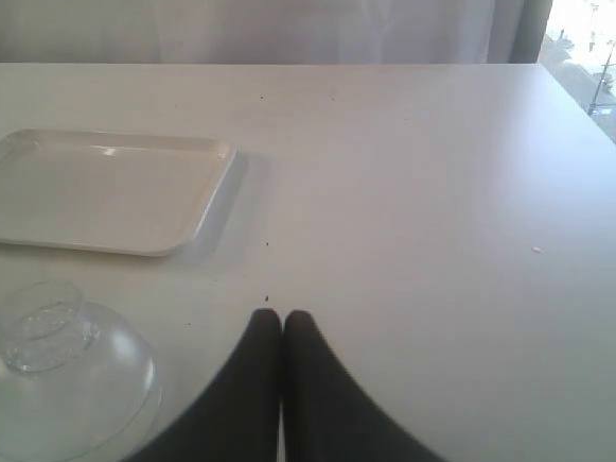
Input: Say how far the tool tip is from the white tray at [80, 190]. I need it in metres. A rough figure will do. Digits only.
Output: 0.38
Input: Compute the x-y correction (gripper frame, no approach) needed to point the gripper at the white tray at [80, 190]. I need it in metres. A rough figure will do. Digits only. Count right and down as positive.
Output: (-0.17, 0.06)
